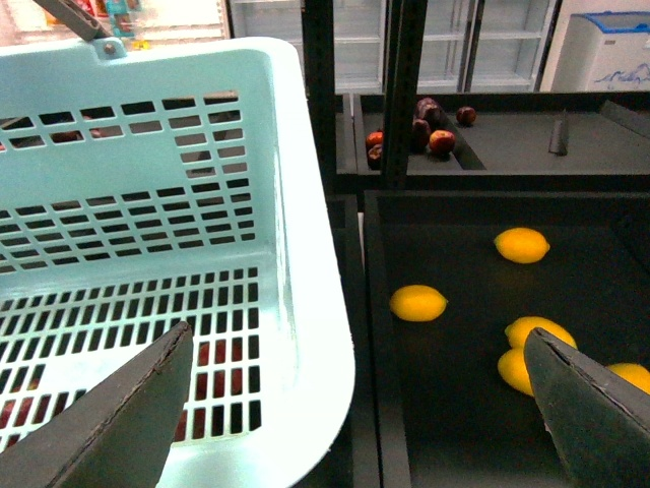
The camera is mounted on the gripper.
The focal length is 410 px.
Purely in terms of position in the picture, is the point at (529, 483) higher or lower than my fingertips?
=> lower
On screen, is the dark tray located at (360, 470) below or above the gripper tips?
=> below
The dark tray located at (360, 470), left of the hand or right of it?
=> right
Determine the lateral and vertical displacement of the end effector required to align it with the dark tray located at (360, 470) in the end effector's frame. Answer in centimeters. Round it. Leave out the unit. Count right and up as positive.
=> [3, -31]
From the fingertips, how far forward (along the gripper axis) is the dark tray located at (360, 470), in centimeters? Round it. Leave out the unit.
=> 16
